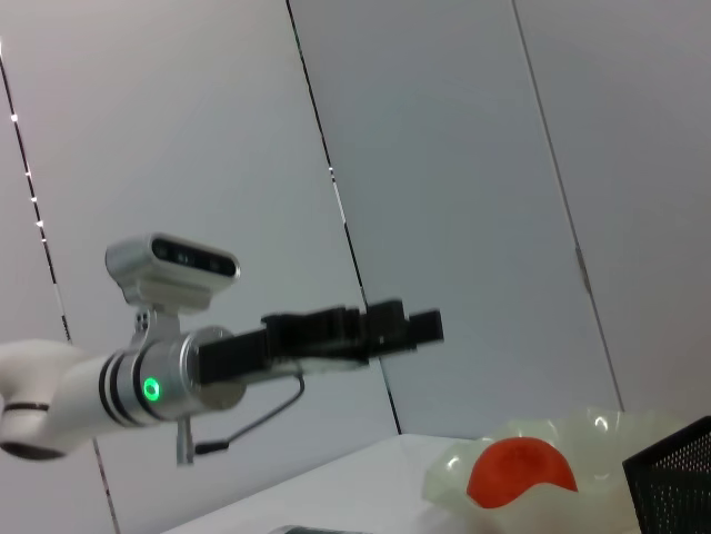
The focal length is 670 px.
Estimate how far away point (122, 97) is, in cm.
89.0
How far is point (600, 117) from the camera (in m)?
0.620
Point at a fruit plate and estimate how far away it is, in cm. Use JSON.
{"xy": [578, 427], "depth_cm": 64.3}
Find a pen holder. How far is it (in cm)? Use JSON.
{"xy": [678, 490], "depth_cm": 31.0}
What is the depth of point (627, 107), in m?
0.595
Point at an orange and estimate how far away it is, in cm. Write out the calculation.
Pixel: (521, 473)
Opposite edges: (469, 480), (565, 459)
Size in the image = √((565 − 469)² + (480 − 459)²) = 98 px
Real size ≈ 7.8 cm
Depth = focal length × real size / size in the image = 670 × 7.8 / 98 = 53.3 cm
